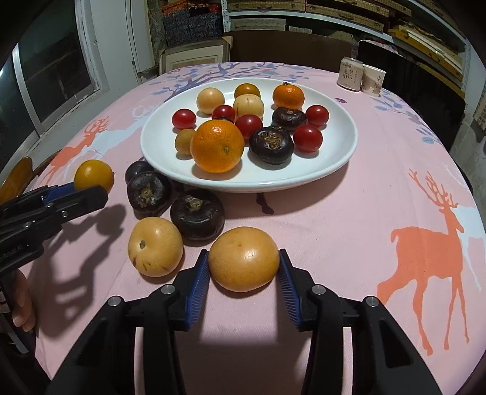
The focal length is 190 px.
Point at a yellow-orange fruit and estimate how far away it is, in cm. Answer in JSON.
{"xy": [244, 259], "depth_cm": 10.0}
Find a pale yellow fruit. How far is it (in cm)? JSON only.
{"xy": [155, 246], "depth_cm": 10.5}
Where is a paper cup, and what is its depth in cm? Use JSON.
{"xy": [373, 79], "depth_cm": 31.4}
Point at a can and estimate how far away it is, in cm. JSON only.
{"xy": [350, 74], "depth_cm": 32.9}
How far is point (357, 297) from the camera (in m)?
0.104
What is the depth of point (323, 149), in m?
0.187
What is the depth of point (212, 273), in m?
0.108
